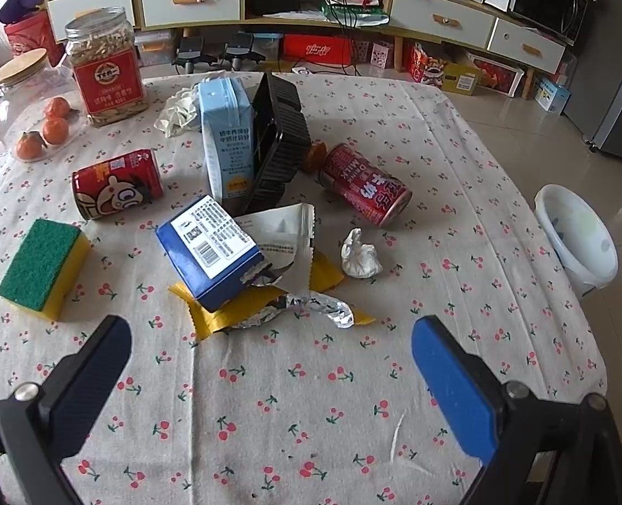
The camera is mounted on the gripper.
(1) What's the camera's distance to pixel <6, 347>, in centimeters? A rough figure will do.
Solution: It's about 20 centimeters away.
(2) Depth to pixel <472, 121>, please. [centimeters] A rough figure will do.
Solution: About 111 centimeters.
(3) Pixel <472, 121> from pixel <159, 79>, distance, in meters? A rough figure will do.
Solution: It comes to 1.10 meters.
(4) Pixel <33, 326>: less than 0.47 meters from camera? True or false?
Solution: True.
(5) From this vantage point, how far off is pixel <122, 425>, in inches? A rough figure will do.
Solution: The camera is 7 inches from pixel <122, 425>.
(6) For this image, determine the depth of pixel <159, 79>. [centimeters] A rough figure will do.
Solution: Close to 45 centimeters.
